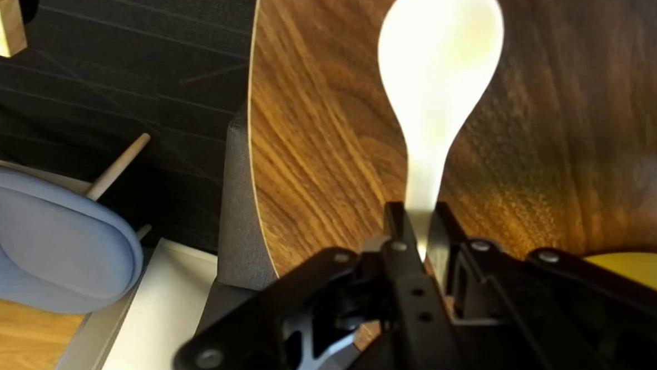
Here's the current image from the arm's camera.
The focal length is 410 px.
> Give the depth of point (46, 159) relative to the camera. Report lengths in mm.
The depth is 1712 millimetres.
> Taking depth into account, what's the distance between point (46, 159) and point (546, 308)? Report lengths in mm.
roughly 2023 millimetres
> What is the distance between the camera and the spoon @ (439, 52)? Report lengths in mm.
Close to 134 millimetres.
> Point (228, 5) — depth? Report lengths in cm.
It's about 120.6 centimetres away.
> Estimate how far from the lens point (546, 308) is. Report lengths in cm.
Somewhere near 9.0 centimetres.
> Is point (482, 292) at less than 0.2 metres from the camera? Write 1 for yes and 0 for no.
1
